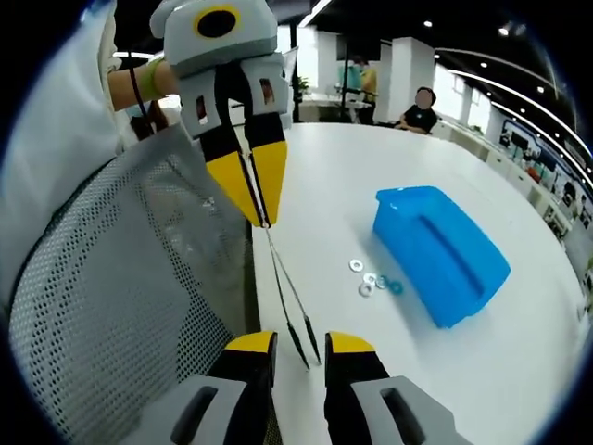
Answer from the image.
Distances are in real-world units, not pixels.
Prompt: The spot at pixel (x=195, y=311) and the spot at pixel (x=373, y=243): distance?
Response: I'd say 21.4 cm.

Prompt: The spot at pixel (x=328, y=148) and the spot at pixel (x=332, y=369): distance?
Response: I'd say 47.5 cm.

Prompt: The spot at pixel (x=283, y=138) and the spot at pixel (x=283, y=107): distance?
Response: I'd say 2.4 cm.

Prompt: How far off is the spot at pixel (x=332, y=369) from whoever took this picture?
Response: Roughly 6.7 cm from the viewpoint.

